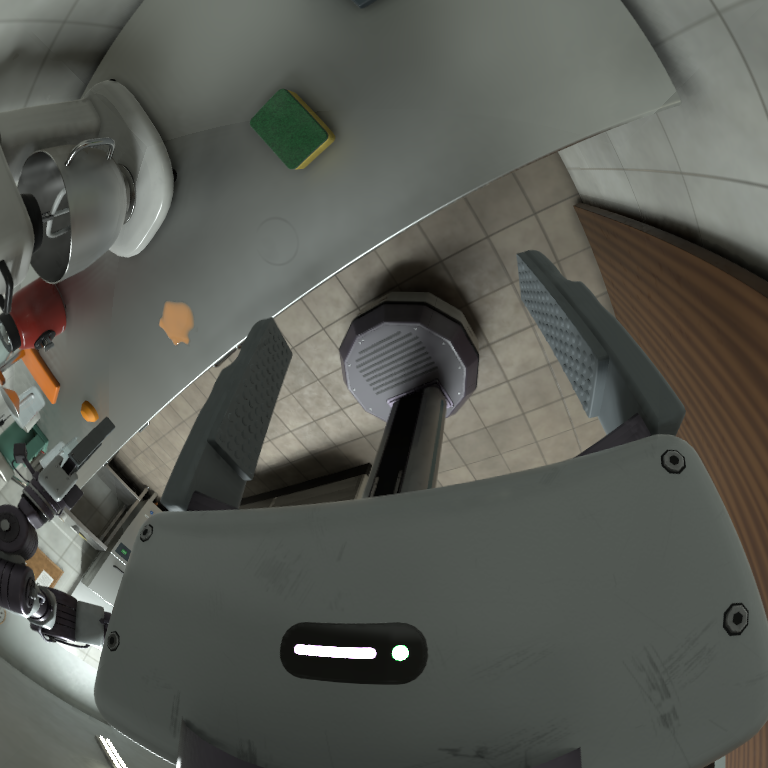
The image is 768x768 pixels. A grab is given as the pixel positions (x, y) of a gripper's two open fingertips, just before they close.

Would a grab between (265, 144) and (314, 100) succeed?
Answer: Yes

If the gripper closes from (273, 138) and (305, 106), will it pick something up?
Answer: No

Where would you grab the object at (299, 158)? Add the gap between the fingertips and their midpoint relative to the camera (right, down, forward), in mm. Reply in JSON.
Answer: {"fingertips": [[294, 174], [332, 116]], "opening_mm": 88, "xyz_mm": [-87, -292, 355]}

